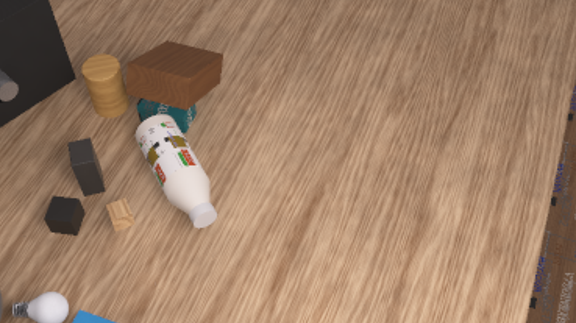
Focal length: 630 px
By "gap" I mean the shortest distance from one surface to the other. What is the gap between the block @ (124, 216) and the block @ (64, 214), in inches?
roughly 1.2 inches
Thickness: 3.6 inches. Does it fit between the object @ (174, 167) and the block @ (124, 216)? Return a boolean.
false
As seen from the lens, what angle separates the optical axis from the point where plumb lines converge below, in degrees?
roughly 37°
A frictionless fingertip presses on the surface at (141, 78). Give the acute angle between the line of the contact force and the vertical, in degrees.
roughly 63°
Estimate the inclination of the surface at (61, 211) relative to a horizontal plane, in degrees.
roughly 1°
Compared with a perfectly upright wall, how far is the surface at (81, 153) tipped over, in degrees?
roughly 89°
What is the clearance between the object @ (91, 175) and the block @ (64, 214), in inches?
roughly 0.9 inches
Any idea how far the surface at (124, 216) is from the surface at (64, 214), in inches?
roughly 2.6 inches
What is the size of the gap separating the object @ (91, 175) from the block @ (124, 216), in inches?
roughly 1.4 inches
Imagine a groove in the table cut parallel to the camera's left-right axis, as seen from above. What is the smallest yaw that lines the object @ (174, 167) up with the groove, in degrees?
roughly 61°
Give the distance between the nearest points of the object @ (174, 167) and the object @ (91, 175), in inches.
roughly 2.1 inches
